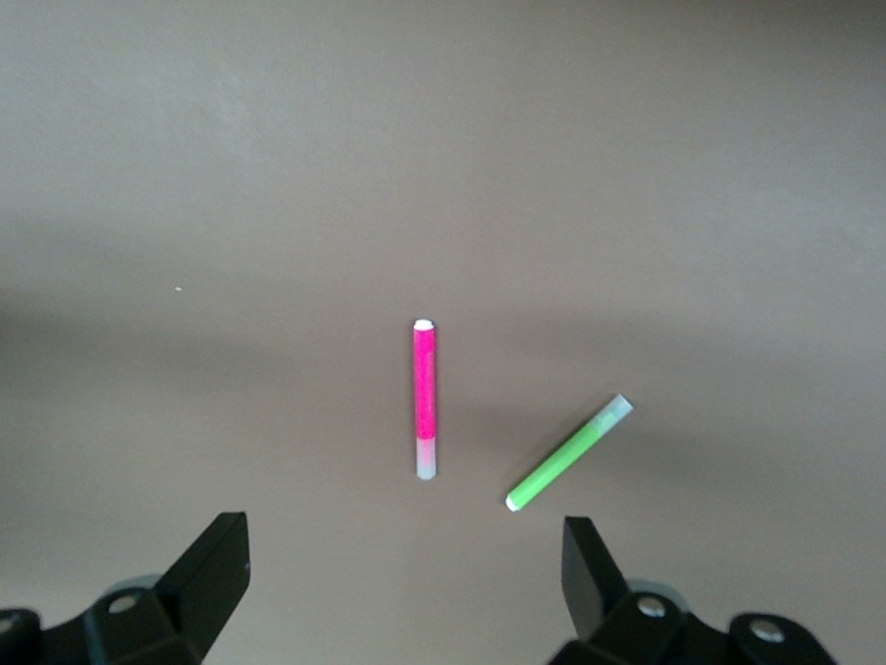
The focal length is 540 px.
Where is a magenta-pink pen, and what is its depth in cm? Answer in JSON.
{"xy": [422, 331], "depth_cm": 41.7}
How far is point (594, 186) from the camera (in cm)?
39.9
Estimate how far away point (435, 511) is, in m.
0.463
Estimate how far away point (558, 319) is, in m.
0.423
